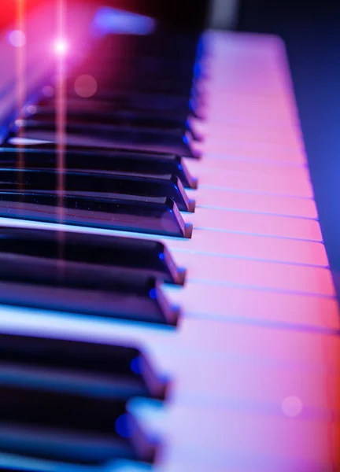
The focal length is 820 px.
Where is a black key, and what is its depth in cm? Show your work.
Position in the image: (107, 137)
Edge pixels: (14, 127), (197, 153)
Apparent size = sqrt((197 - 14)^2 + (153 - 127)^2) = 185 px
True size ≈ 9.0 cm
Distance = focal length * true size / apparent size = 820 * 9.0 / 185 = 39.9 cm
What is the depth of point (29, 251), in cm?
32.2
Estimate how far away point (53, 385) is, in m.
0.285
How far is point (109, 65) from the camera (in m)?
0.473
